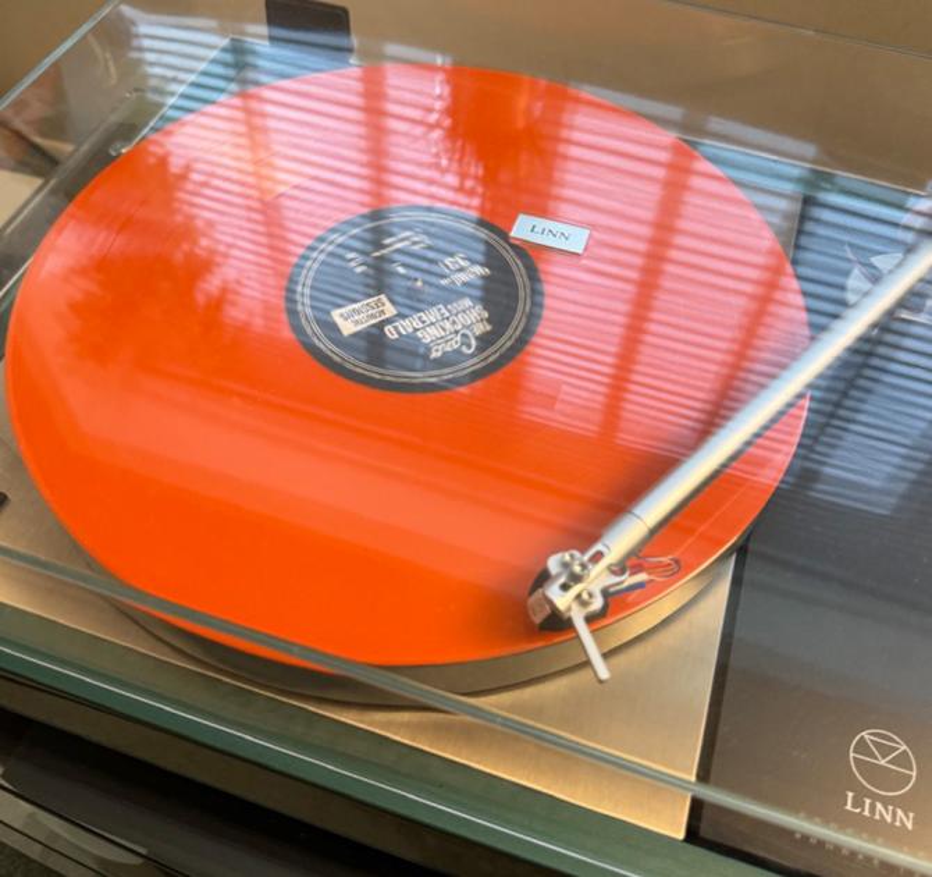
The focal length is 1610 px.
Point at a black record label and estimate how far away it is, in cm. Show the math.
Position in the image: (415, 298)
Edge pixels: (287, 298), (540, 298)
Size in the image = 540 - 287 = 253 px
Real size ≈ 9.7 cm
Depth = focal length · real size / size in the image = 1610 · 9.7 / 253 = 61.7 cm
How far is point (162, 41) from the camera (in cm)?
73.6
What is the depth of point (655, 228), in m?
0.66
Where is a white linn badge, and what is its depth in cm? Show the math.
Position in the image: (550, 233)
Edge pixels: (515, 224), (587, 241)
Size in the image = √((587 - 515)² + (241 - 224)²) = 74 px
Real size ≈ 3.0 cm
Depth = focal length · real size / size in the image = 1610 · 3.0 / 74 = 65.3 cm
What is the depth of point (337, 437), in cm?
57.5
